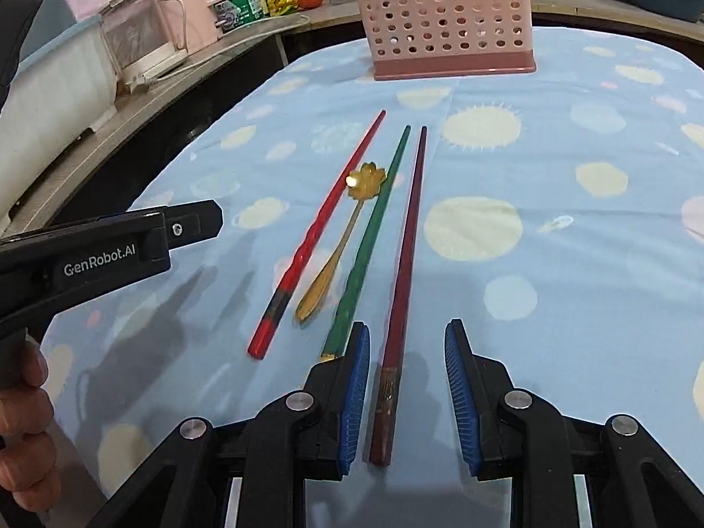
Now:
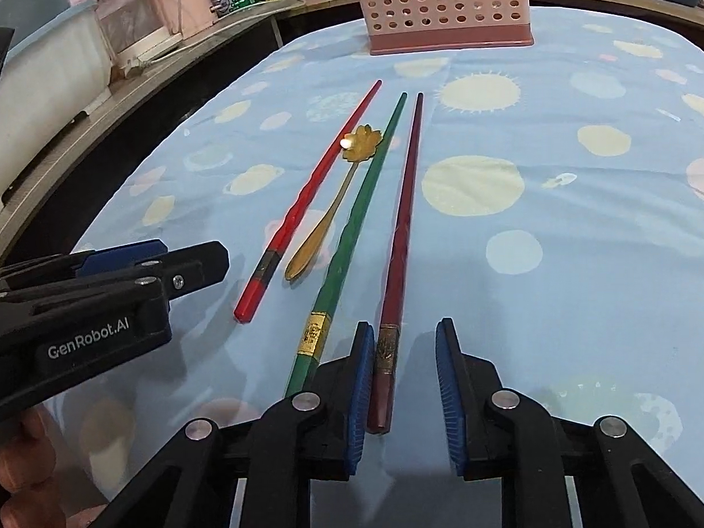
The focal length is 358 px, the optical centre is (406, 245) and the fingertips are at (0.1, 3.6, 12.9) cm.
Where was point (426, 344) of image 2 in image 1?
[425, 387]
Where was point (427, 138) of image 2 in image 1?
[429, 177]
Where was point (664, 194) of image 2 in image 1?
[658, 235]
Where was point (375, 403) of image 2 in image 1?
[378, 440]
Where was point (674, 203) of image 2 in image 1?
[667, 244]
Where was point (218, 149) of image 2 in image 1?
[225, 177]
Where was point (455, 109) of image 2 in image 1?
[457, 145]
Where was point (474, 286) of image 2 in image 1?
[473, 328]
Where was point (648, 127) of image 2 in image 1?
[646, 164]
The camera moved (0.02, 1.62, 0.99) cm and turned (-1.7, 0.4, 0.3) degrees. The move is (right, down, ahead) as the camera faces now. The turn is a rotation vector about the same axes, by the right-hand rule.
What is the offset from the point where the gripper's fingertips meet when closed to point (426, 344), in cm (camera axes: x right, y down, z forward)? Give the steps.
Match in image 1: (425, 387)
Lens distortion: too large to triangulate
Depth ≈ 12.8 cm
Right of the camera ≈ 0.8 cm
Down from the camera ≈ 3.7 cm
From the fingertips = (right, down, depth) - fingertips = (0.8, 3.7, 12.8) - (0.1, 3.6, 12.9) = (0.7, 0.1, -0.1) cm
Between the fingers? yes
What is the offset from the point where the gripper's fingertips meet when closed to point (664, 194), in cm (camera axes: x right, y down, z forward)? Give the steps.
Match in image 1: (658, 235)
Lens distortion: too large to triangulate
Depth ≈ 15.1 cm
Right of the camera ≈ 13.6 cm
Down from the camera ≈ -2.7 cm
From the fingertips = (right, down, depth) - fingertips = (13.6, -2.7, 15.1) - (0.1, 3.6, 12.9) = (13.5, -6.3, 2.2) cm
Between the fingers? no
